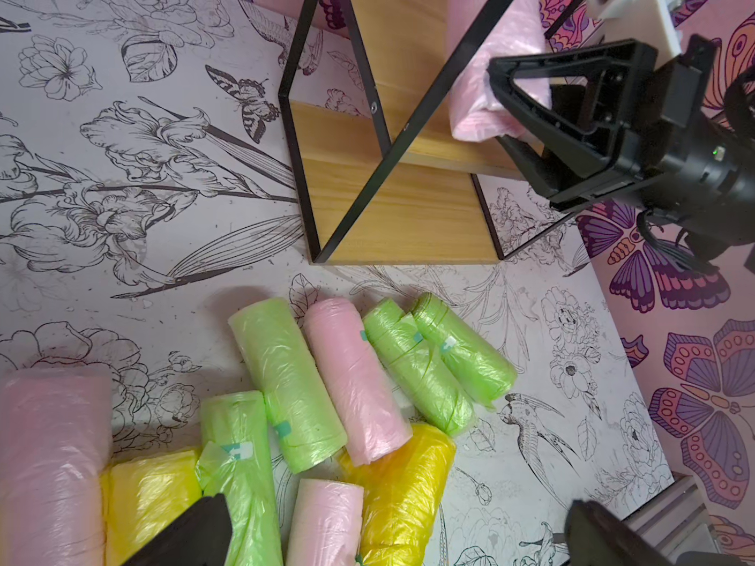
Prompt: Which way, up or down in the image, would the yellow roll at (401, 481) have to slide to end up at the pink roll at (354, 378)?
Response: up

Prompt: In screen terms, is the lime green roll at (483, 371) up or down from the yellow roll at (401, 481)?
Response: up

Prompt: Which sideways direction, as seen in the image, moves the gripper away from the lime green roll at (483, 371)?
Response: left

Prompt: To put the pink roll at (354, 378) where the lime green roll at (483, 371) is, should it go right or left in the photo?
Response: right

